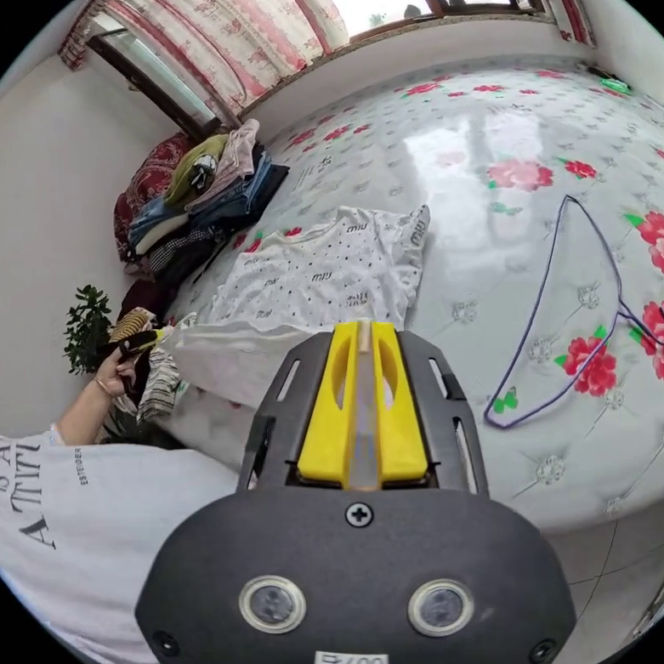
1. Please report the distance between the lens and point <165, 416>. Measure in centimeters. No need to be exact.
78
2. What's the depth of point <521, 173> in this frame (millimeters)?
412
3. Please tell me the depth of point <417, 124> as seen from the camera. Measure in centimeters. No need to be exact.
77
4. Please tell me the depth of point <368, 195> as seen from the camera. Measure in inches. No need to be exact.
26
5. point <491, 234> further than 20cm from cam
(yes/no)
yes
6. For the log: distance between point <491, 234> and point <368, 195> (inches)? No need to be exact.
16
